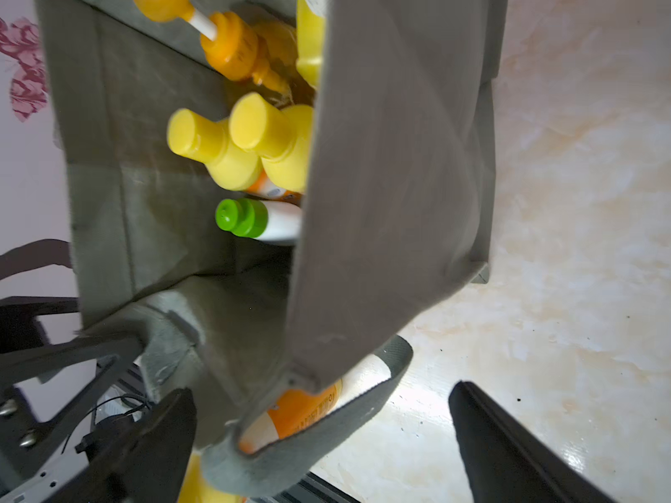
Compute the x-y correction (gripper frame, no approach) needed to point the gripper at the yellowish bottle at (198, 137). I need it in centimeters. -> 8.2 cm to the left, 6.3 cm up
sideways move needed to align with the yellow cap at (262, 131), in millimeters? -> 35 mm to the left
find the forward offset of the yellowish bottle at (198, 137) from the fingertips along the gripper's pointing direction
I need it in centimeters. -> 12.6 cm
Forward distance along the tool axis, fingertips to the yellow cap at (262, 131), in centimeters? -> 10.1 cm
